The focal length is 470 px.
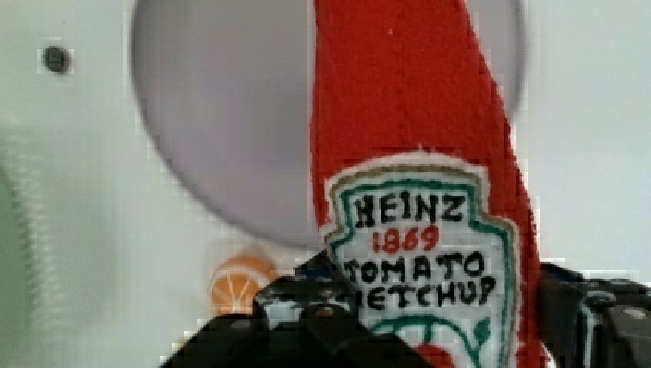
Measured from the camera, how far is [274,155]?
319 mm

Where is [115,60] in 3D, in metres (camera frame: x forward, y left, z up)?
(0.316, 0.144, 0.079)

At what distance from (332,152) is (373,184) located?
0.015m

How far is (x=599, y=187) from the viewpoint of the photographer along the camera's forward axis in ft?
1.046

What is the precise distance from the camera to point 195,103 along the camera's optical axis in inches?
12.57

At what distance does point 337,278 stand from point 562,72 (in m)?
0.264

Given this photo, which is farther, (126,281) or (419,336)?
(126,281)

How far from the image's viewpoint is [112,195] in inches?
13.01

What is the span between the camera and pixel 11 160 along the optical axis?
1.098 feet

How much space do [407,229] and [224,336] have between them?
0.054 meters

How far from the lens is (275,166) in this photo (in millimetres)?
320

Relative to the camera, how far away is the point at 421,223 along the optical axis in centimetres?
12.7

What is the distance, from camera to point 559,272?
0.459ft

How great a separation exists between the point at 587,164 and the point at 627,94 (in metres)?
0.054

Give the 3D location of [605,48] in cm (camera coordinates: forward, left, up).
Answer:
(31.7, -18.2, 8.7)

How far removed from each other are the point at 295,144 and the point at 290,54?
2.38 inches

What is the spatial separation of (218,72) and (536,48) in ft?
0.701

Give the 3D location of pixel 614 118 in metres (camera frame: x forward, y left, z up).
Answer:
(0.319, -0.189, 0.040)

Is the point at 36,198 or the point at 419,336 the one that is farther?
the point at 36,198

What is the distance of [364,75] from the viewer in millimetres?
130

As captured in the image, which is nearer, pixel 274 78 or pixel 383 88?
pixel 383 88
